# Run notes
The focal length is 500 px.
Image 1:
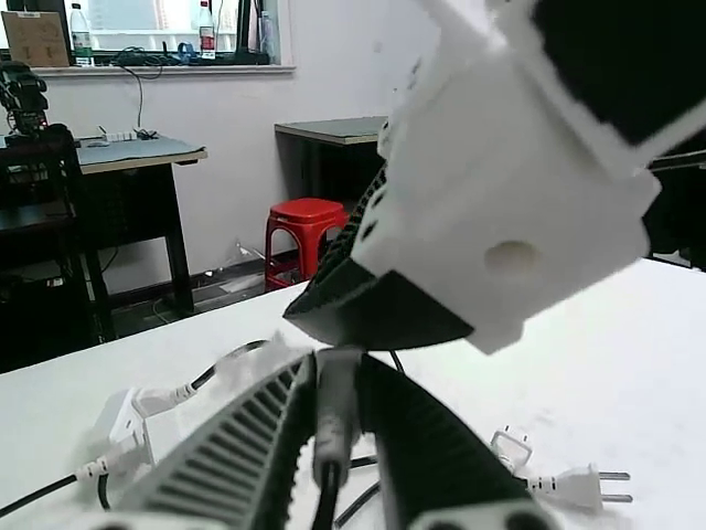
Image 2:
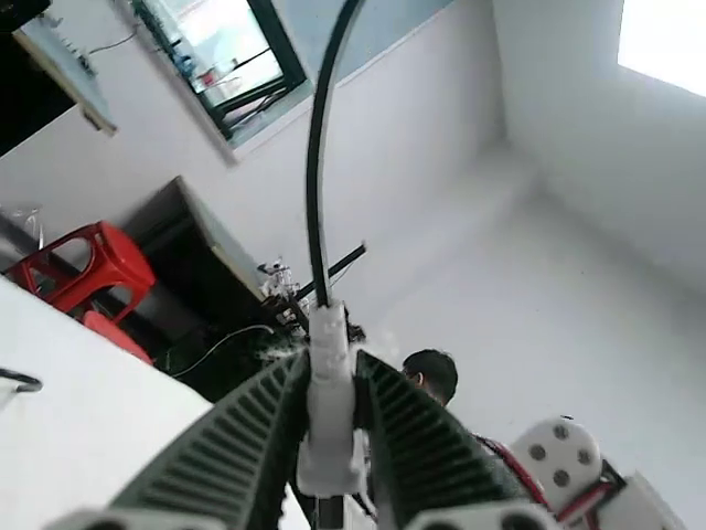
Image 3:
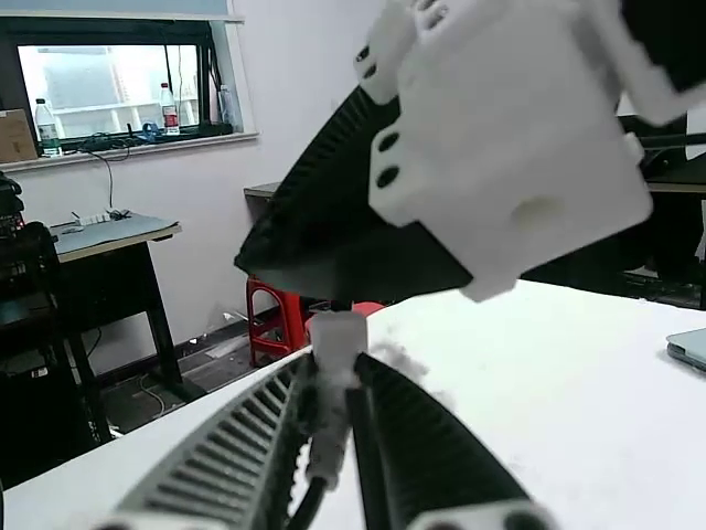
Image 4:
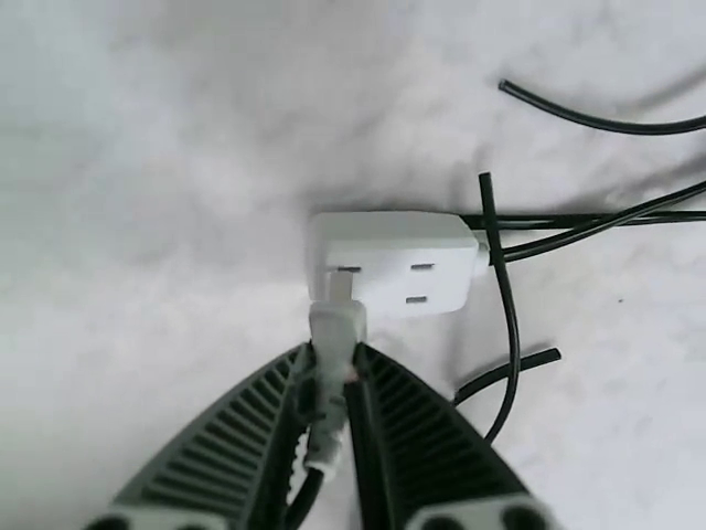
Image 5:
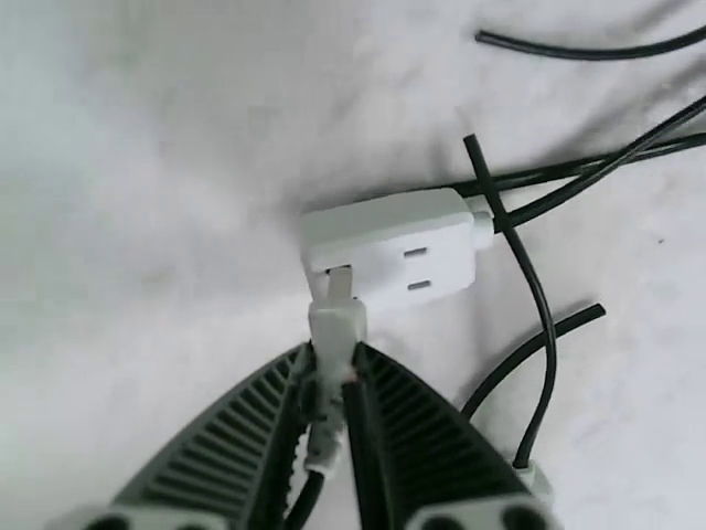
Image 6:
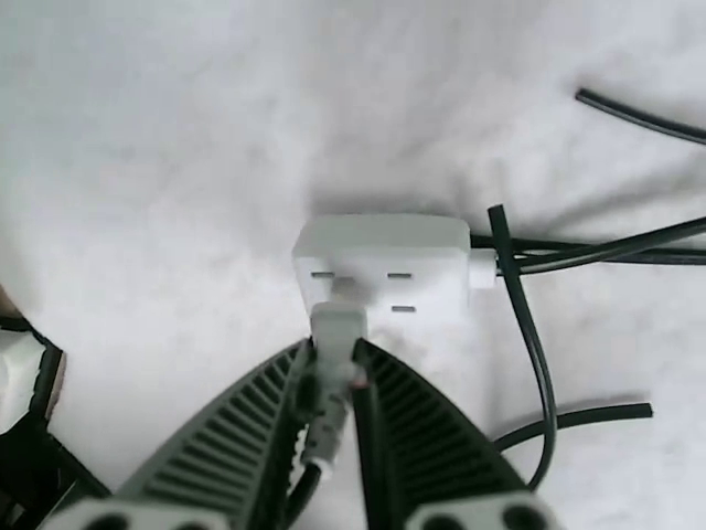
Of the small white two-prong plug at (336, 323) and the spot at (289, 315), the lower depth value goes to the small white two-prong plug at (336, 323).
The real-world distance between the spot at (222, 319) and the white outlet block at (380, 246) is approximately 0.08 m.
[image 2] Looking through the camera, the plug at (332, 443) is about 0.12 m away.
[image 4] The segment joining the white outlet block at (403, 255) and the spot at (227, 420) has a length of 0.07 m.
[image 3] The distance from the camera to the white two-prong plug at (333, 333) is 0.13 m.
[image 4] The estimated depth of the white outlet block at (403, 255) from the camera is 0.15 m.
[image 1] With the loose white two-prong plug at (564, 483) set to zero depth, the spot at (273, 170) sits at 1.96 m.
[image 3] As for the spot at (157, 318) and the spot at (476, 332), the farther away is the spot at (157, 318).
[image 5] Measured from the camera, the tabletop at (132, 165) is 0.15 m away.
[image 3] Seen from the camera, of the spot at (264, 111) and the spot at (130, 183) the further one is the spot at (264, 111).
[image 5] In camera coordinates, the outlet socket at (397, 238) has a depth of 0.14 m.
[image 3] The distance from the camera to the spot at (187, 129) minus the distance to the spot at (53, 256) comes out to 1.03 m.
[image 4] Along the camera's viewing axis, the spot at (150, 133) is 0.15 m out.
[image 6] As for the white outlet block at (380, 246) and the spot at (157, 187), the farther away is the spot at (157, 187).
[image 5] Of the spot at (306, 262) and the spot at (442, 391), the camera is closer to the spot at (306, 262).
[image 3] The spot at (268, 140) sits 2.29 m from the camera.
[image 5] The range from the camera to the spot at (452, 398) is 0.20 m.
